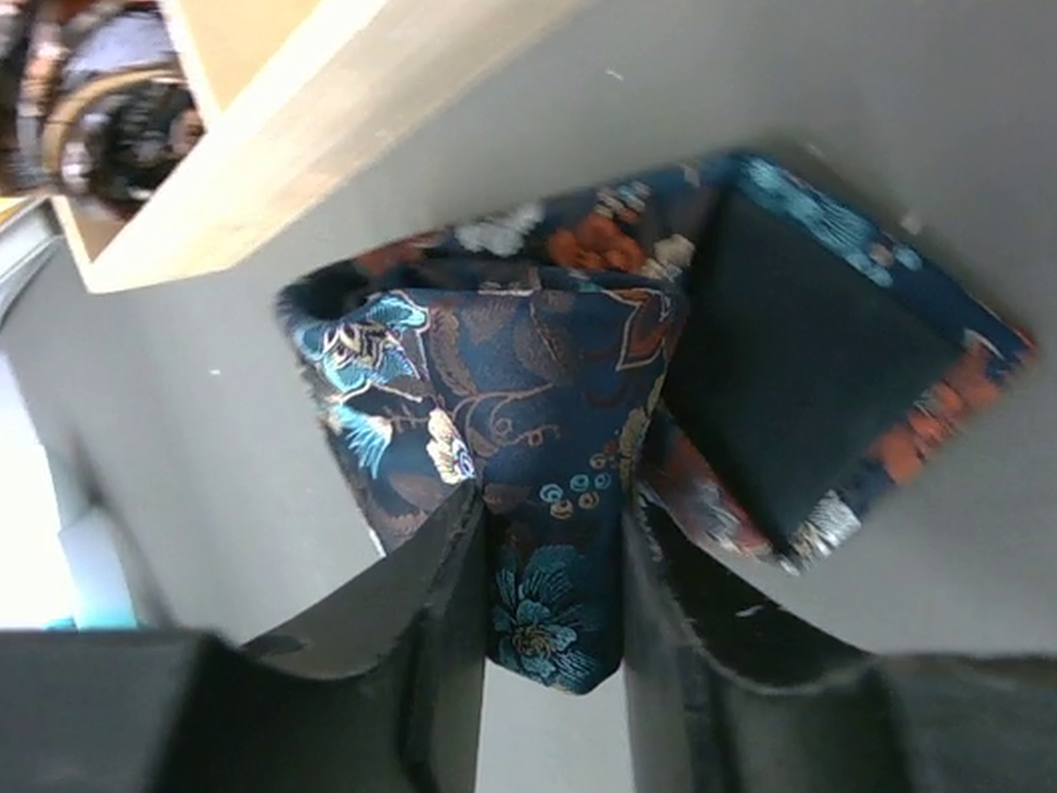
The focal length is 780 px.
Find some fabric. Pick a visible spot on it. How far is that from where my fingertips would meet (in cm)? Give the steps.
Where the fingertips would meet: pixel (555, 496), depth ≈ 14.9 cm
Fabric: pixel (493, 349), depth ≈ 11.8 cm
Ahead = object depth - fingertip depth = 11.8 - 14.9 = -3.1 cm
Right of the fingertips ≈ -1.0 cm
Down from the fingertips ≈ -2.6 cm
Distance = √(ahead² + right² + down²) = √((-3.1)² + (-1.0)² + (-2.6)²) = 4.2 cm
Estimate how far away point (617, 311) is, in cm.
11.6
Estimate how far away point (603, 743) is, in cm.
22.1
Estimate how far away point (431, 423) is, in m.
0.131
